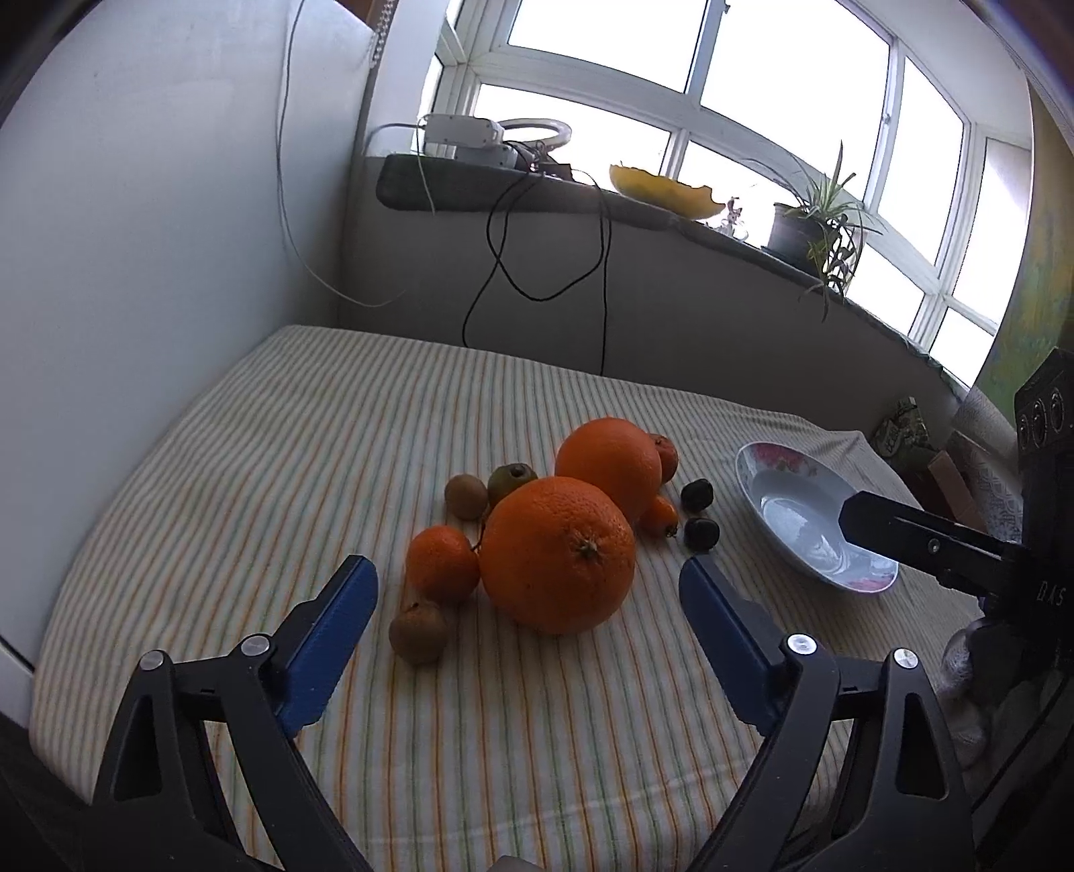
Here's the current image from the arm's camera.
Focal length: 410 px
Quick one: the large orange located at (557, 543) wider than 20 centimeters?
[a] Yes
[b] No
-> b
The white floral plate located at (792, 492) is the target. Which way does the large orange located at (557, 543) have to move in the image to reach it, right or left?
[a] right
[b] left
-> a
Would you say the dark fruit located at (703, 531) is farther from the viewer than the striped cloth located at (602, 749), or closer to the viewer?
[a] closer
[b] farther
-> b
